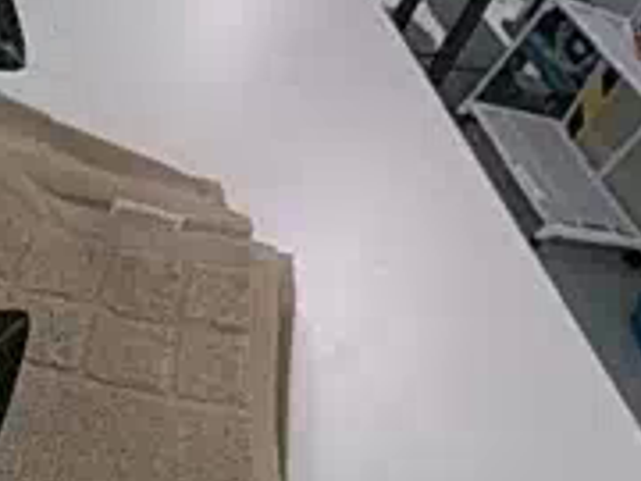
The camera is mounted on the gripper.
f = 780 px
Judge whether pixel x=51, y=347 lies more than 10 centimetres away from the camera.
yes
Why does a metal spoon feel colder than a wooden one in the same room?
Metal conducts heat away from your hand faster than wood does.
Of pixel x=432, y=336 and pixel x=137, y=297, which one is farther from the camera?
pixel x=432, y=336
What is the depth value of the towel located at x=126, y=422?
27 centimetres
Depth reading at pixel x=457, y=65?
268 centimetres
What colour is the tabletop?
White
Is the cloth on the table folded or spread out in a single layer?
Folded
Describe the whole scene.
A brown towel with a grid pattern lies on a smooth, pale table, with dark gripper parts showing at the left edge. Beyond the table's edge, a light-framed cart with shelves stands on a grey floor.
